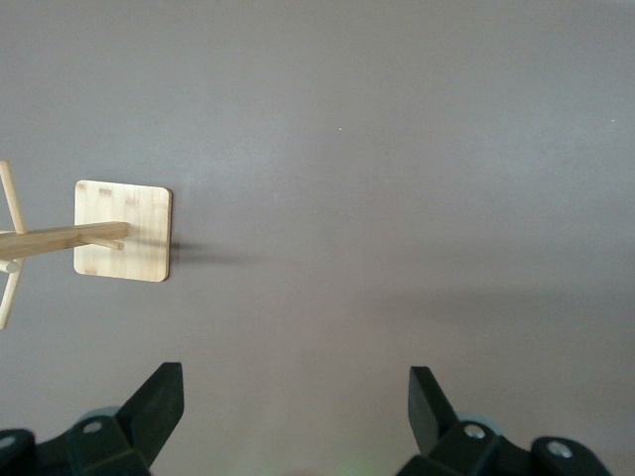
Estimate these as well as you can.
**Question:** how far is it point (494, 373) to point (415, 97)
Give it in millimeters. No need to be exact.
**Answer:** Approx. 483 mm.

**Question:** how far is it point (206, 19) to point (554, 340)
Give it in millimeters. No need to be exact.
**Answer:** Approx. 782 mm.

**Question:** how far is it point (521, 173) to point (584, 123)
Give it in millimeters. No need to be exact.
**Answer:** Approx. 124 mm.

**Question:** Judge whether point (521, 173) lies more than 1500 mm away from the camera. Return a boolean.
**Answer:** False

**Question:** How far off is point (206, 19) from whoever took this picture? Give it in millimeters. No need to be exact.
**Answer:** Approx. 610 mm.

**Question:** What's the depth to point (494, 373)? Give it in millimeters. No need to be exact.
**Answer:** Approx. 658 mm.

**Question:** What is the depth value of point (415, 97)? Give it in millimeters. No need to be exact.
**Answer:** Approx. 613 mm.

